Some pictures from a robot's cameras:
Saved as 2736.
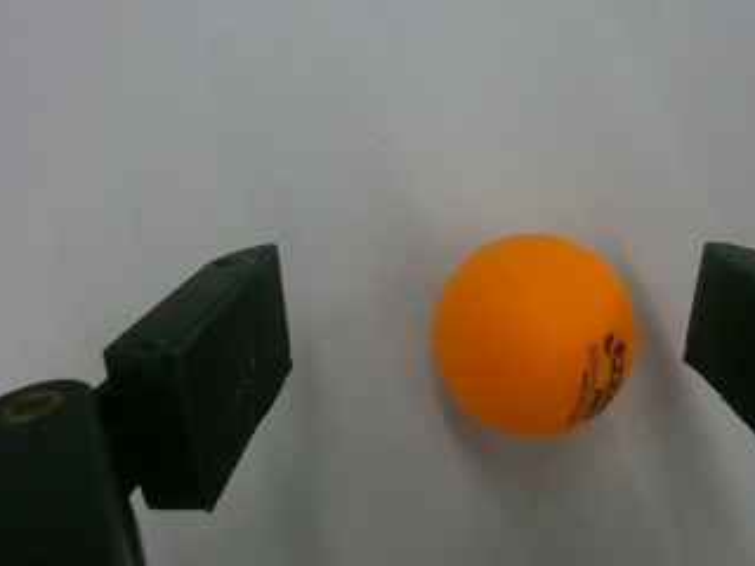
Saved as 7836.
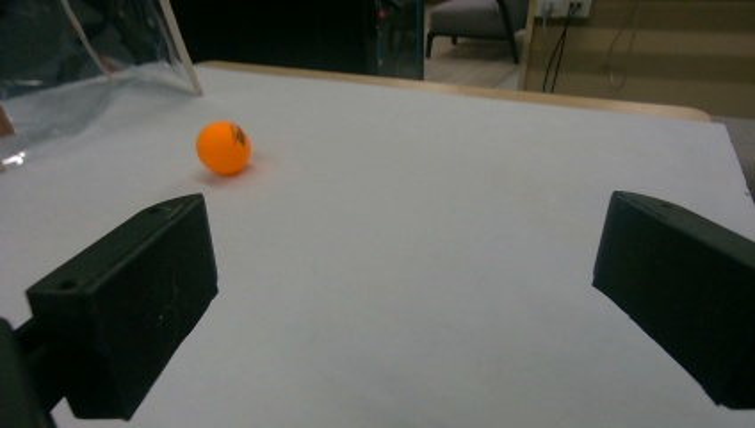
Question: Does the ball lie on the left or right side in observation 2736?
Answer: right

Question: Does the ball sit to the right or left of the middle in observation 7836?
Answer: left

